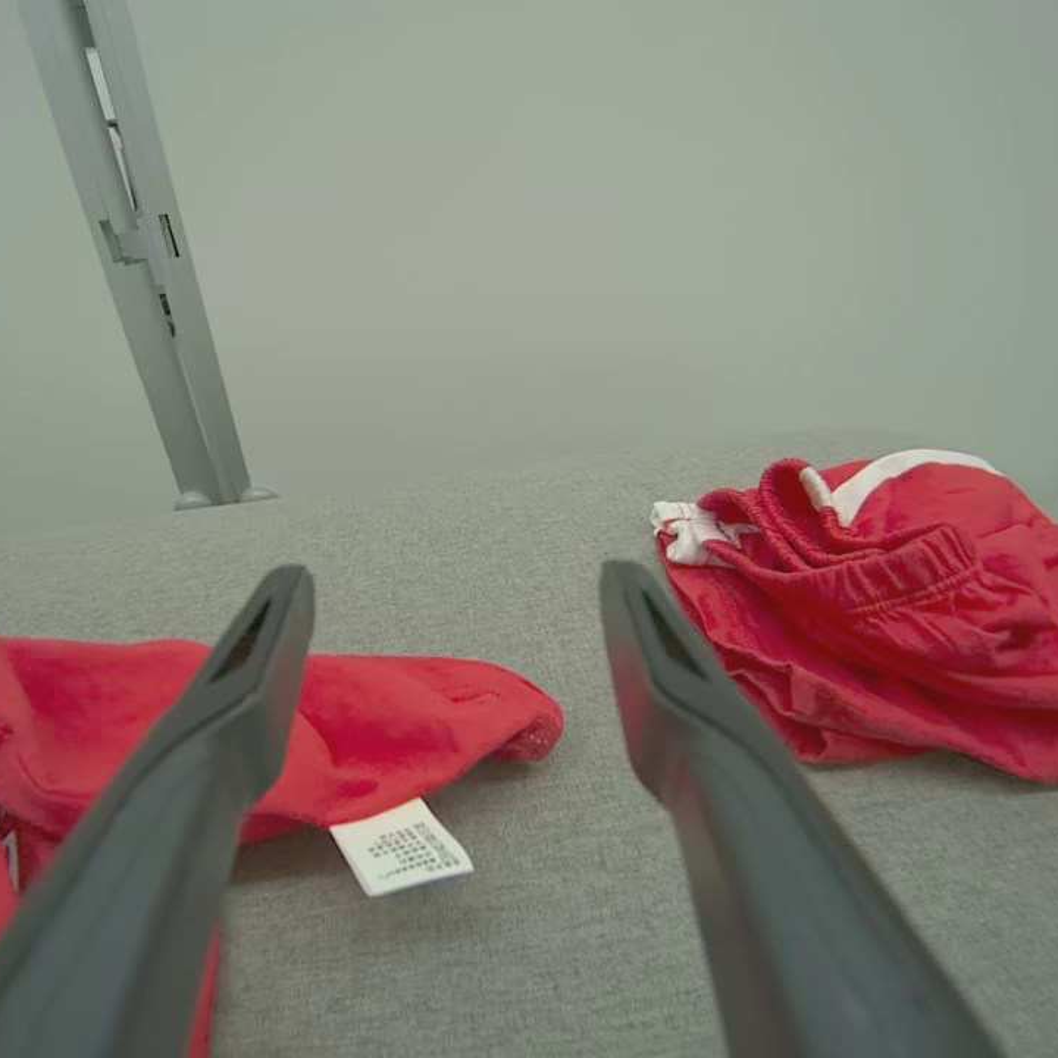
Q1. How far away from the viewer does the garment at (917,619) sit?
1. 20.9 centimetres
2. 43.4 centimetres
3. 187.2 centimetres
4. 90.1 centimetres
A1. 1

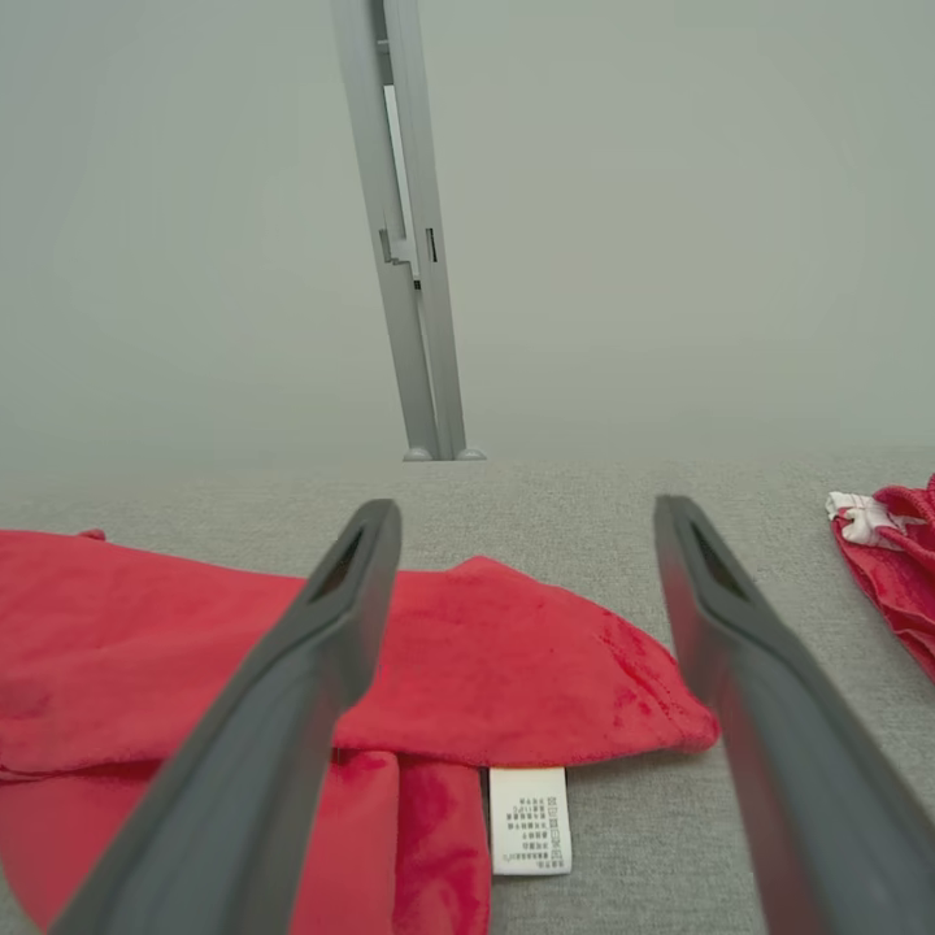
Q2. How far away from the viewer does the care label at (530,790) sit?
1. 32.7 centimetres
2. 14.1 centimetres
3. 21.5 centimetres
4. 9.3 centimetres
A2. 3

